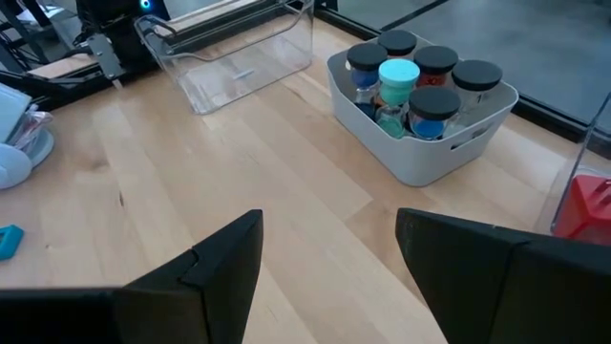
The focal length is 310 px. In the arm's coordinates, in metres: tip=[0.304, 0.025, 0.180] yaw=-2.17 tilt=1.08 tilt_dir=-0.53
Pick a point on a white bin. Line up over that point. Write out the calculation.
White bin: at (421, 158)
Spot straight below the gripper: below the image
Error right in the image ≈ 0.088 m
Error up in the image ≈ 0.160 m
Image right, in the arm's axes = (cos(yaw), sin(yaw)) = (cos(-2.17), sin(-2.17)) = (-0.564, -0.826)
Image up, in the arm's axes = (-sin(yaw), cos(yaw)) = (0.826, -0.564)
Move = error right × image right + error up × image up = 0.088 × (-0.564, -0.826) + 0.160 × (0.826, -0.564) = (0.083, -0.163) m
Target = tip + move = (0.304, 0.025) + (0.083, -0.163) = (0.387, -0.138) m
Distance to move = √(0.083² + (-0.163)²) = 0.183 m
Already lined up (within 0.02 m)? 0.183 ≥ 0.02, so no
